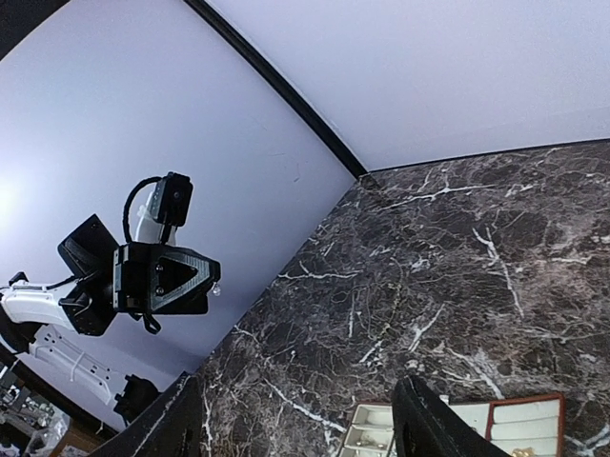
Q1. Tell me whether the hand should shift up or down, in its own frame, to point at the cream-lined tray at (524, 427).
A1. down

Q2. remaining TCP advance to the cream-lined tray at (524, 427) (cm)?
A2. 3.0 cm

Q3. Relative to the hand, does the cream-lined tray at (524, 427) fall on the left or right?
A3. right

